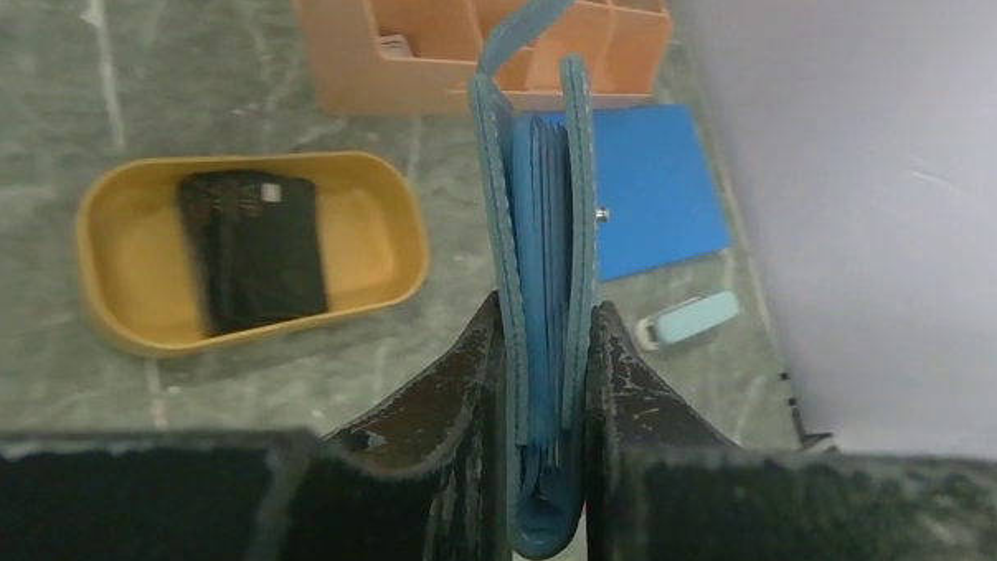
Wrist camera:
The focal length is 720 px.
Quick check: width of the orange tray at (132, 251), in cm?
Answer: approx. 10.4 cm
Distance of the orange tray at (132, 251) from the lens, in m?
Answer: approx. 0.386 m
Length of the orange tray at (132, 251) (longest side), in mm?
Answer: approx. 194 mm
